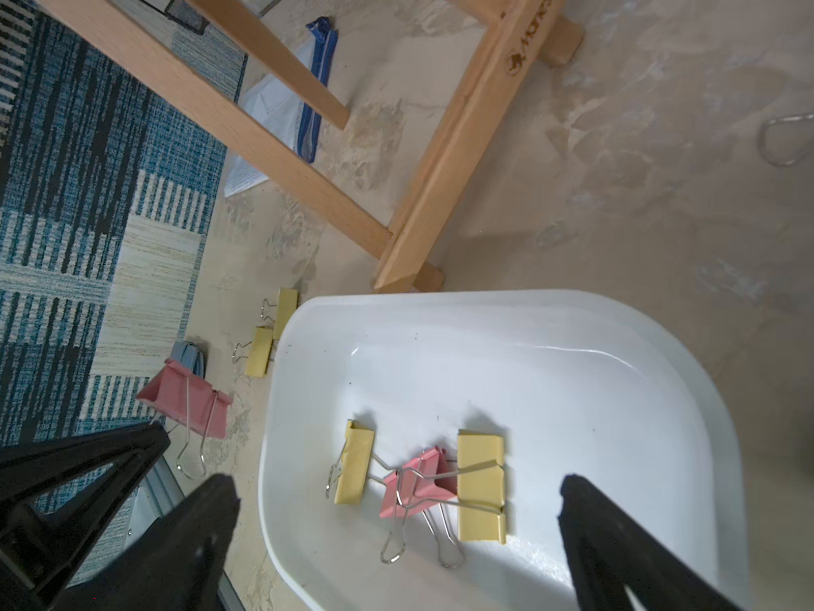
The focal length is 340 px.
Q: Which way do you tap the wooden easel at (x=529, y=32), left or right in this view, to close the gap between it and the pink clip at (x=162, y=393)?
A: left
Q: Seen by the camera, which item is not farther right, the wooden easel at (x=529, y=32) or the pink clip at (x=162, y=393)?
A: the pink clip
